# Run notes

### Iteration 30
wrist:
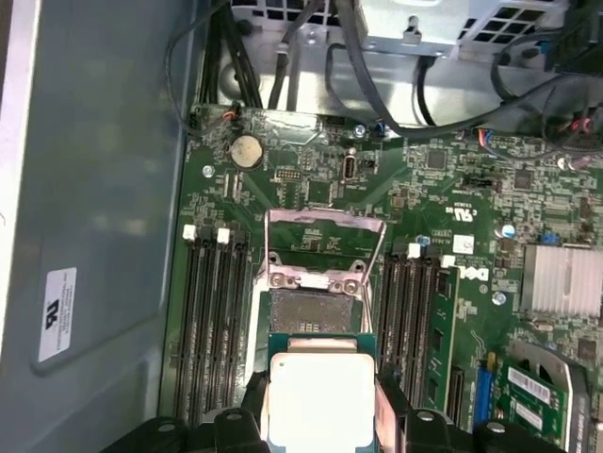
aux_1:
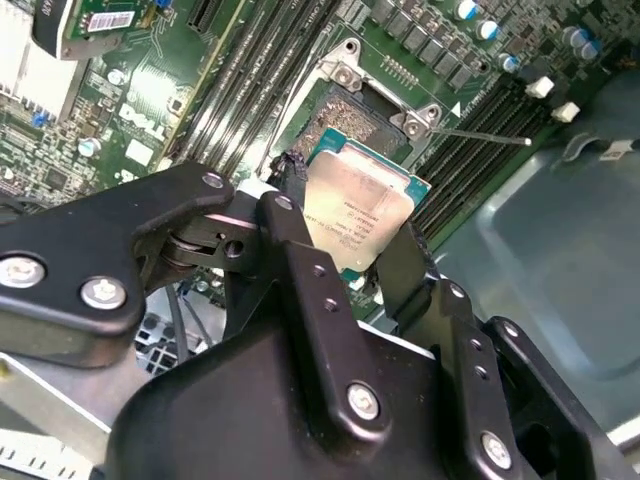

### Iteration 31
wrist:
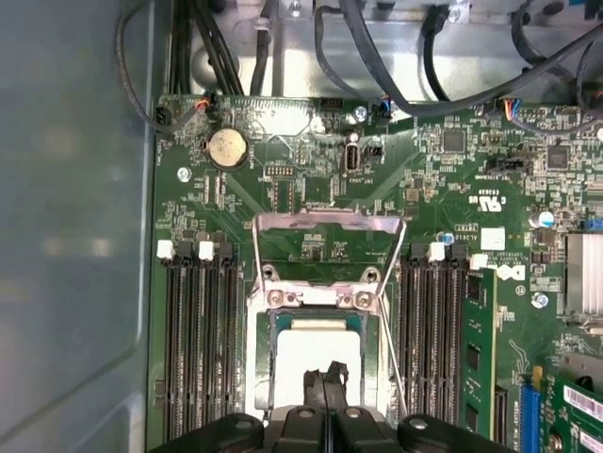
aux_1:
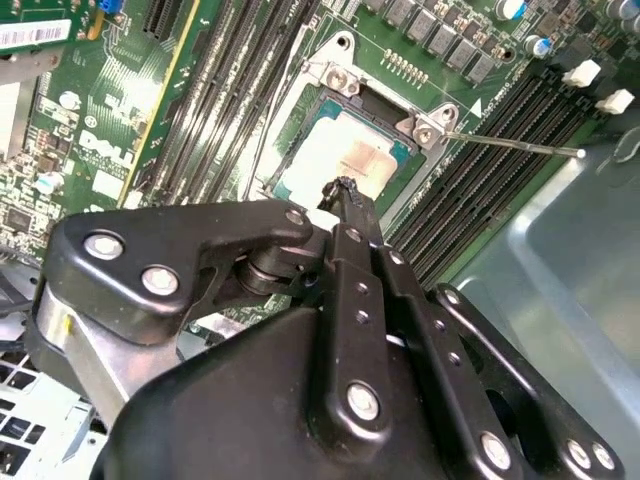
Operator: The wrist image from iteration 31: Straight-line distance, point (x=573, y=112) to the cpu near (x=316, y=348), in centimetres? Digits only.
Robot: 19.2
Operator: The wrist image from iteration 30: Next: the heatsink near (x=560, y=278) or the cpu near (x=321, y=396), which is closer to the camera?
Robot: cpu
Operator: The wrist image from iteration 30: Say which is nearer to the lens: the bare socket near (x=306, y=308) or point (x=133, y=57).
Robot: point (x=133, y=57)
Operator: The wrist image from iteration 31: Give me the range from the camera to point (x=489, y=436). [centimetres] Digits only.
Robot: 17.0
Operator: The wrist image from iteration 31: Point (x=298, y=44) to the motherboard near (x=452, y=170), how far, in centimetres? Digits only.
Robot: 11.6
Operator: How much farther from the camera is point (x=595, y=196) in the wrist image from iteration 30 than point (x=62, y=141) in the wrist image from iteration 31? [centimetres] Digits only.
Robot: 11.6
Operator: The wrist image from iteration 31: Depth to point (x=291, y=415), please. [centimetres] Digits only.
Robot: 10.6
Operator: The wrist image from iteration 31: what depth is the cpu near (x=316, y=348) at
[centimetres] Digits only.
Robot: 19.3
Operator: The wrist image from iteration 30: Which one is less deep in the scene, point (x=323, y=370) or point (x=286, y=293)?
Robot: point (x=323, y=370)
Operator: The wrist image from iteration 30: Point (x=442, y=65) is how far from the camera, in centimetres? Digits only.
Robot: 25.9
